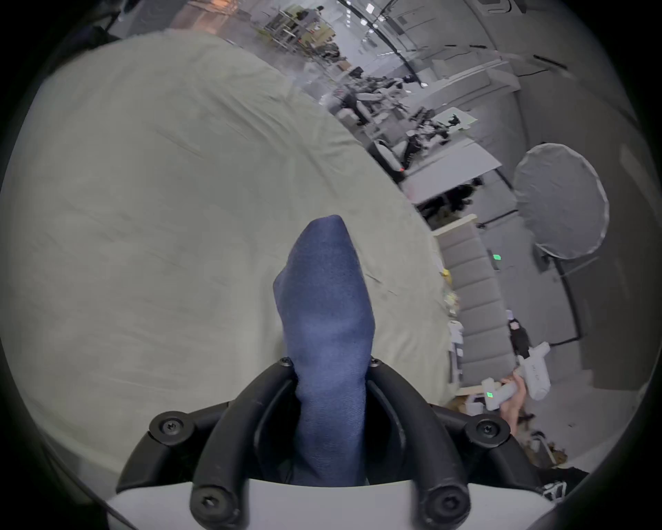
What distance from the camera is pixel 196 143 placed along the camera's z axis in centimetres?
23.2

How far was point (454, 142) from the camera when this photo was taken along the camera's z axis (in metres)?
2.818

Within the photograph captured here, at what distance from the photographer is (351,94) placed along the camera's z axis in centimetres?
276.4

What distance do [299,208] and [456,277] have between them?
122.1cm

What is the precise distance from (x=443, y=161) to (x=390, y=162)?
1306 millimetres

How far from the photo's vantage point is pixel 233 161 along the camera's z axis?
11.10 inches

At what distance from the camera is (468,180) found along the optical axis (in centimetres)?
222.0

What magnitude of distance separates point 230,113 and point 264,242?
31.5cm

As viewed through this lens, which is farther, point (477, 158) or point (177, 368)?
point (477, 158)

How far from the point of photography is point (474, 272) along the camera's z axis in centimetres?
106.9

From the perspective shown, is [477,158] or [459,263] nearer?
[459,263]

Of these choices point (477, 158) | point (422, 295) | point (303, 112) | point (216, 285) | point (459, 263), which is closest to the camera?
point (216, 285)

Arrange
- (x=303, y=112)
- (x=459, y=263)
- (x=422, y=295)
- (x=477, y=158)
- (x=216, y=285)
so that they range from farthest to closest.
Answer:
(x=477, y=158), (x=459, y=263), (x=422, y=295), (x=303, y=112), (x=216, y=285)

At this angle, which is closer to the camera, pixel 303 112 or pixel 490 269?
pixel 303 112

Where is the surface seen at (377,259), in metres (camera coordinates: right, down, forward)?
(0.127, -0.016, 0.537)

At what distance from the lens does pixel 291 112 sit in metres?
0.495

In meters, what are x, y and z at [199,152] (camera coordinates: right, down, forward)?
(-0.211, -0.182, 0.234)

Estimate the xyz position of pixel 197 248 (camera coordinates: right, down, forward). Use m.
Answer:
(-0.164, -0.021, 0.206)

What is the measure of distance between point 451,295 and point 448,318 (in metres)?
0.140

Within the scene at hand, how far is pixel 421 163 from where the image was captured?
3.236 m

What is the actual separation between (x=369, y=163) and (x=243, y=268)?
2.830 feet

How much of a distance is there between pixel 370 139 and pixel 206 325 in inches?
165.94

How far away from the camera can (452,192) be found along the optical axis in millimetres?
3618
